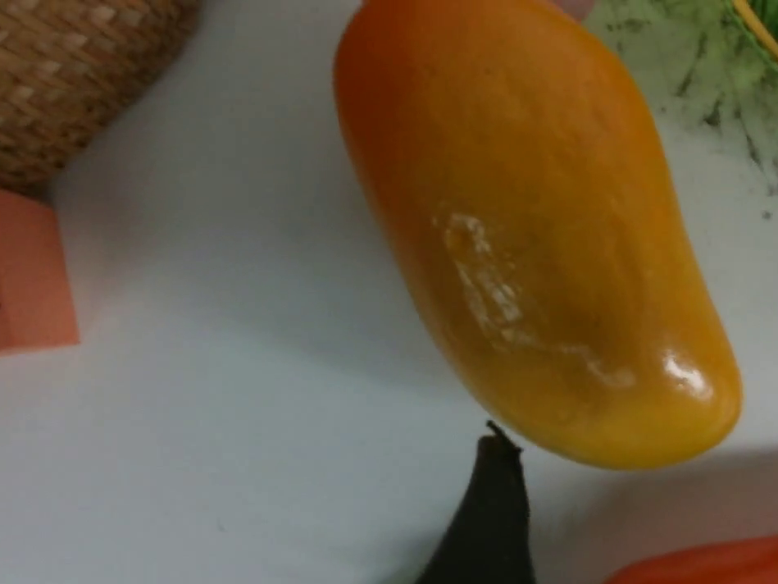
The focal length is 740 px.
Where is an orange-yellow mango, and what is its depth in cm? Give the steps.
Location: (527, 238)
Edge pixels: (403, 276), (670, 175)
Apparent span = sqrt((670 - 403)^2 + (276 - 175)^2) = 285 px
Actual span: about 5.9 cm
Distance from the camera = focal length * actual span / apparent span = 740 * 5.9 / 285 = 15.3 cm
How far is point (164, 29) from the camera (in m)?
0.172
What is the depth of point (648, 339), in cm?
14.3
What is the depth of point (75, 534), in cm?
18.3
